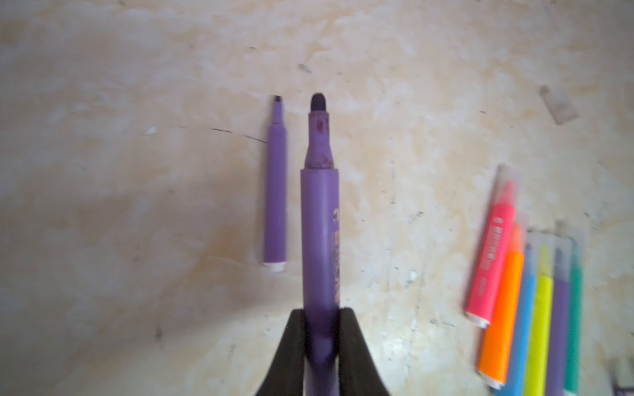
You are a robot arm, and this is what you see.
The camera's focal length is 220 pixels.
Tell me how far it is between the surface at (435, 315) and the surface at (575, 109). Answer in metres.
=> 0.277 m
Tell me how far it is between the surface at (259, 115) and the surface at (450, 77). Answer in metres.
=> 0.191 m
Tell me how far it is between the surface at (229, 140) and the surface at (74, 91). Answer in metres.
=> 0.106 m
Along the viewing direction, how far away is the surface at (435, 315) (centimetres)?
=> 17.5 cm
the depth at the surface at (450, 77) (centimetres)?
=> 22.2 cm
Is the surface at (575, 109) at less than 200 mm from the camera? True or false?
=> false
